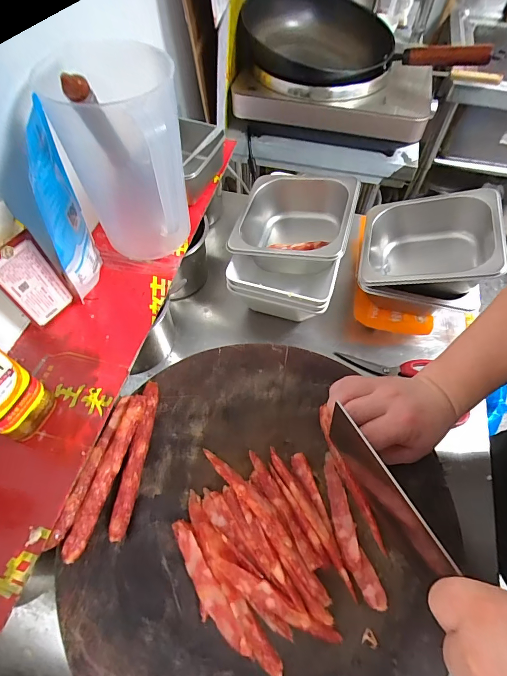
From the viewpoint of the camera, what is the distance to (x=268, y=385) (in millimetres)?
430

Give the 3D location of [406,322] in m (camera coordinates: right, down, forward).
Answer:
(0.232, -0.023, 0.546)

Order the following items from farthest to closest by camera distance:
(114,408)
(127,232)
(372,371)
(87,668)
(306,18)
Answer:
(306,18) > (372,371) > (127,232) > (114,408) > (87,668)

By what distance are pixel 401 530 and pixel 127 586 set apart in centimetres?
26.1

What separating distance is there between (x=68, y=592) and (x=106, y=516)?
0.212 feet

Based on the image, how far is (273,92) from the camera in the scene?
0.754m

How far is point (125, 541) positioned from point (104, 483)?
0.057m

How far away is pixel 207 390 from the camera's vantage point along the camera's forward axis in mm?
424

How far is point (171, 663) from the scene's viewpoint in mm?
299

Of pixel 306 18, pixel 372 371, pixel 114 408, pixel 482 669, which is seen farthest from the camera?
pixel 306 18

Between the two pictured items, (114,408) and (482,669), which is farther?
(114,408)

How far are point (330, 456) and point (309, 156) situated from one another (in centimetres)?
72.5

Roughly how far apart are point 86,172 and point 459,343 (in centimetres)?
44.4

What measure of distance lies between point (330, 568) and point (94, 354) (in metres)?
0.337

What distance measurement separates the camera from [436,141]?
1.177 metres

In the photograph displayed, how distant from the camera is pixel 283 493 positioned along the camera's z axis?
0.353m

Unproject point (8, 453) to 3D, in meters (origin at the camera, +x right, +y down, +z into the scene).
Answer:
(-0.268, 0.126, 0.393)

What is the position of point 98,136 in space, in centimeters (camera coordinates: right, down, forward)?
(-15.3, -19.9, 35.6)

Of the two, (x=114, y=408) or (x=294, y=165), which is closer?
(x=114, y=408)

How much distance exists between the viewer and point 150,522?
0.352 m

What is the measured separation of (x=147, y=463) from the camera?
380mm

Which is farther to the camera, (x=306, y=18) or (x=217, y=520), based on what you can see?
(x=306, y=18)

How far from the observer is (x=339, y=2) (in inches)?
35.06
